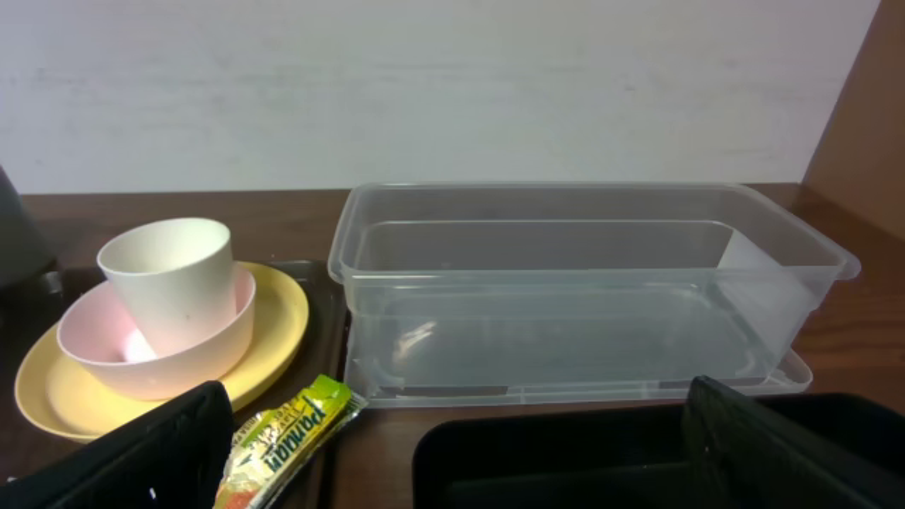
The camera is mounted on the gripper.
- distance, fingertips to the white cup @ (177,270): 0.248 m
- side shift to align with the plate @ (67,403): Left by 0.241 m
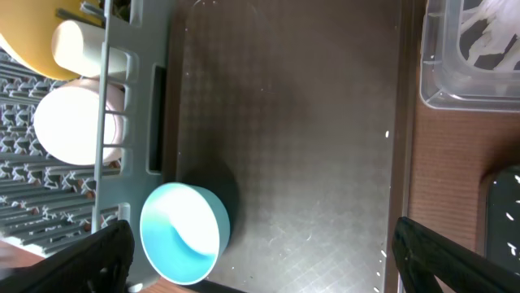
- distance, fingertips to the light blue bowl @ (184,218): 0.295 m
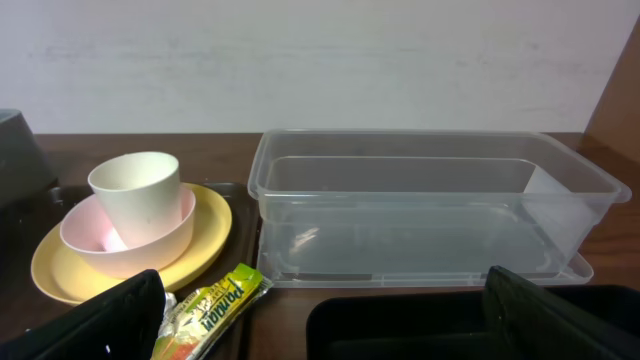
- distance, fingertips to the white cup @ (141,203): 0.251 m
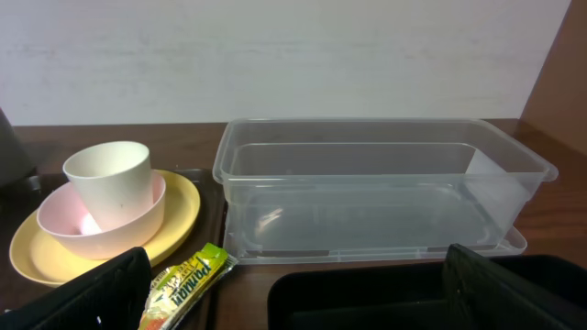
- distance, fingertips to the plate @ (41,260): 0.315 m
